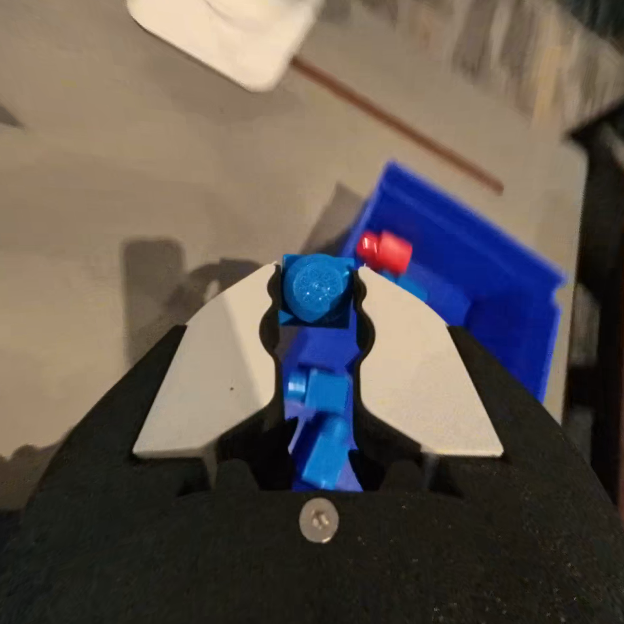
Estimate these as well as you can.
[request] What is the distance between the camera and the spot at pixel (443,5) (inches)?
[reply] 60.5in.
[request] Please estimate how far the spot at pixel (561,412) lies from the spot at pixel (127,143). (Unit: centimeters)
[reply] 58.2cm.
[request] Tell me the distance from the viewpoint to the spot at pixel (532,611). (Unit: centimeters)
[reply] 4.1cm.
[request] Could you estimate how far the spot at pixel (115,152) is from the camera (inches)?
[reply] 12.3in.
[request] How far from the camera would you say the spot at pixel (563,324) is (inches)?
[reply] 17.1in.
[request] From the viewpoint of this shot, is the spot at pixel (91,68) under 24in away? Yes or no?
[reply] Yes.
